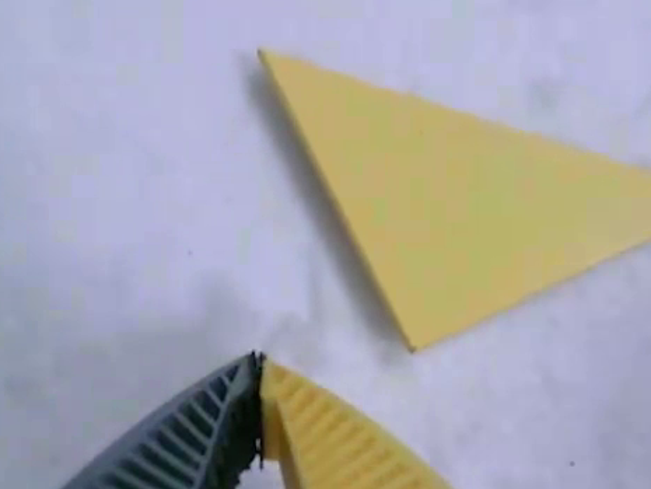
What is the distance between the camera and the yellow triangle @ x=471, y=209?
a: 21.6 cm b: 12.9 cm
b
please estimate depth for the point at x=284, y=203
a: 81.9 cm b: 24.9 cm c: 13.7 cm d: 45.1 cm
c
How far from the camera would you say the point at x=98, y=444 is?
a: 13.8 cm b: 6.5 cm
a
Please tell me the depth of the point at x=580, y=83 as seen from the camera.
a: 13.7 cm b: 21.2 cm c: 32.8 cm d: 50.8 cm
a
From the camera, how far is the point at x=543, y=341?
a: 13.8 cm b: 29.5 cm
a
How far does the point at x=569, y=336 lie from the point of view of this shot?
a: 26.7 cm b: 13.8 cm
b
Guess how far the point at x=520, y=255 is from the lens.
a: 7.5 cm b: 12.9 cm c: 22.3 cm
b
